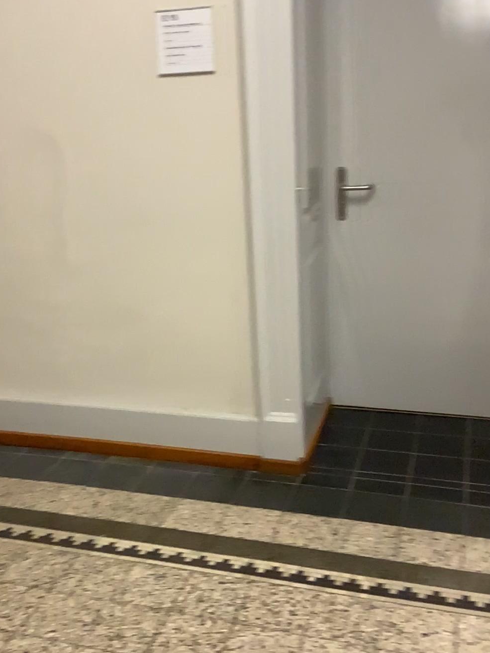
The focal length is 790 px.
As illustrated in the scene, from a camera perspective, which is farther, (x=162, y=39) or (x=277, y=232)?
(x=277, y=232)

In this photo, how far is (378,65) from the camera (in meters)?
3.22

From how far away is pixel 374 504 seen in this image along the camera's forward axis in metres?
2.87

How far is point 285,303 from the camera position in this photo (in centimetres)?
314

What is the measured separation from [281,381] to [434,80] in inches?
53.3

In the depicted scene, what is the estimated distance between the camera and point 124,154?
2944mm

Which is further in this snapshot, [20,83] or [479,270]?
[479,270]

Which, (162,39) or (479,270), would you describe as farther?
(479,270)

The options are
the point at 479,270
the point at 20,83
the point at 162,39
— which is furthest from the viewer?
the point at 479,270

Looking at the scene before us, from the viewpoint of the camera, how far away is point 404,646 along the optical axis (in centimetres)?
219

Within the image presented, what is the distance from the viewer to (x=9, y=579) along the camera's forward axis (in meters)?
2.52

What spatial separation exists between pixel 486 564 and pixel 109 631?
1166 mm

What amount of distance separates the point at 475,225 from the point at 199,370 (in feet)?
4.24

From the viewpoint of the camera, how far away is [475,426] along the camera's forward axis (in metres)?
3.46

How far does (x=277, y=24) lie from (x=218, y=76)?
27 cm

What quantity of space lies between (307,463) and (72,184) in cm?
145

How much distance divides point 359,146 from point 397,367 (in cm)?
100

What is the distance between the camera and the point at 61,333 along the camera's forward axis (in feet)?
10.7

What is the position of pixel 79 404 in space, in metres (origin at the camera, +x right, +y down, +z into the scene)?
(-0.70, 0.33, 3.34)

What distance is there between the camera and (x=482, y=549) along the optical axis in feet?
8.42

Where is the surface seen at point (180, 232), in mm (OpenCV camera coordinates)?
(-244, -357, 2986)

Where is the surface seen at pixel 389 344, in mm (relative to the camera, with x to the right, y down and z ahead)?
(648, 80, 3588)

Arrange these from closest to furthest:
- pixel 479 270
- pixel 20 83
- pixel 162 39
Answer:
pixel 162 39 < pixel 20 83 < pixel 479 270
